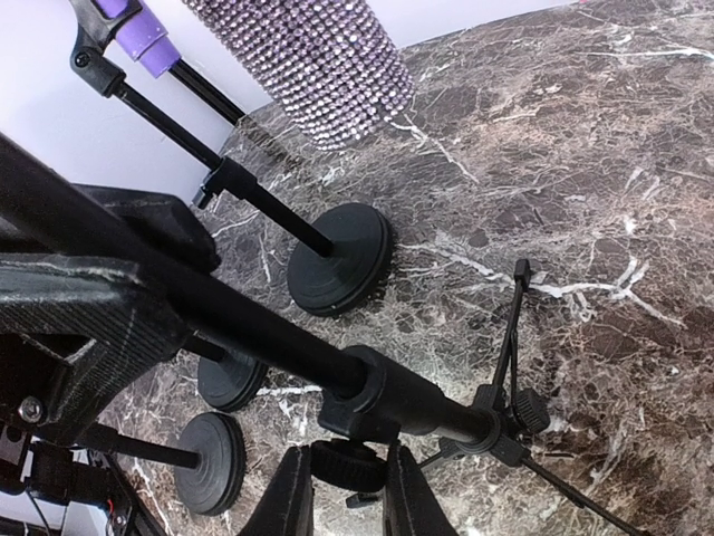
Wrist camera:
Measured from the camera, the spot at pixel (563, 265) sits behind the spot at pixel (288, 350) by 153mm.
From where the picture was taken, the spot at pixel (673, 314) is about 165mm away.
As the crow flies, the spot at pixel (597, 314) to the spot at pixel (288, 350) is 206mm.
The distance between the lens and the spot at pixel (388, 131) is 412mm.
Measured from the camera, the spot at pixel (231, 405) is 344mm away.
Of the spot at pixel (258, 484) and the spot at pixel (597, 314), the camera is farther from the spot at pixel (258, 484).
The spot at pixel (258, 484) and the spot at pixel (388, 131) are 384mm apart.
